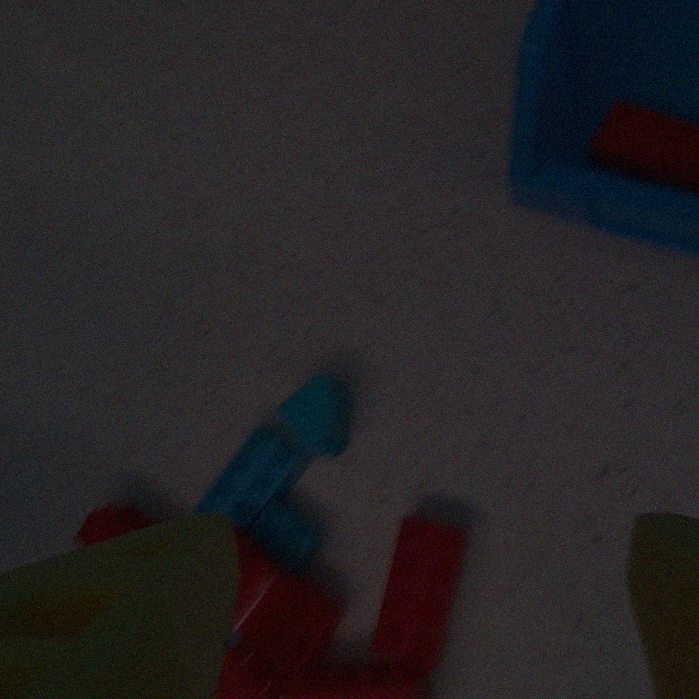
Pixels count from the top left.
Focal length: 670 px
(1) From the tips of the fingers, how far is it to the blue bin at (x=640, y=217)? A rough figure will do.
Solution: The separation between the fingertips and the blue bin at (x=640, y=217) measures 10 inches.
